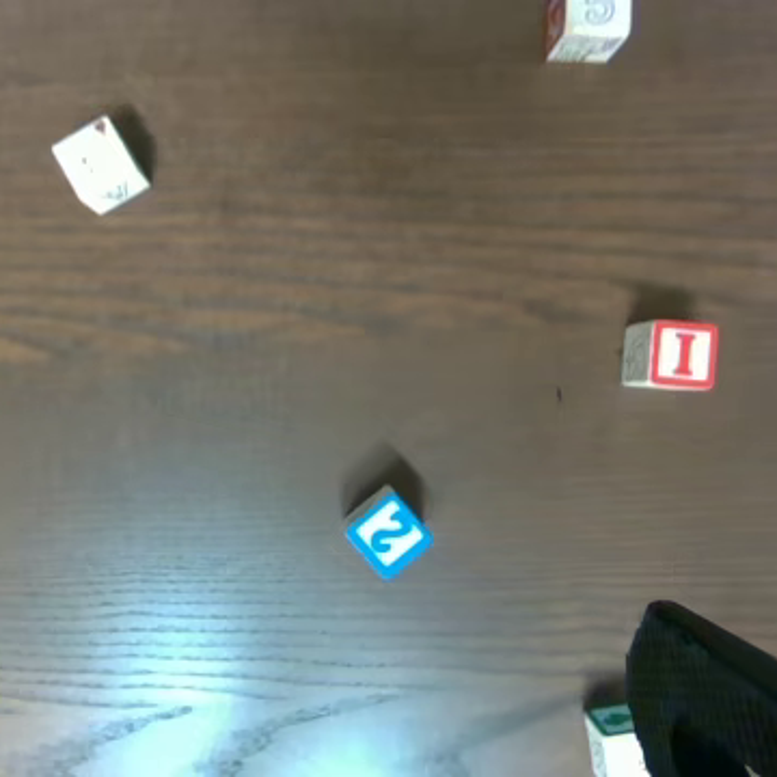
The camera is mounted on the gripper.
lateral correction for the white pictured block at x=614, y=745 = 14.4 cm right
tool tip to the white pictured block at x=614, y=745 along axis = 14.4 cm
